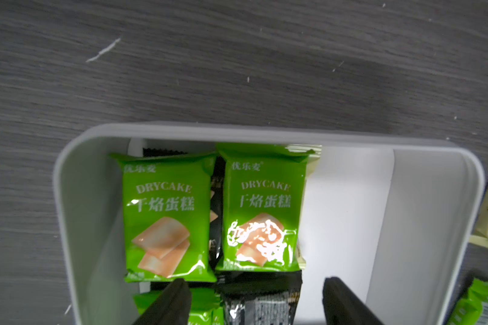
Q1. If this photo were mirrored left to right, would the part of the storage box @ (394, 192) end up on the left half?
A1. yes

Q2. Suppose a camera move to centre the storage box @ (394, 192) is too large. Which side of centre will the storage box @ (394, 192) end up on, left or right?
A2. left

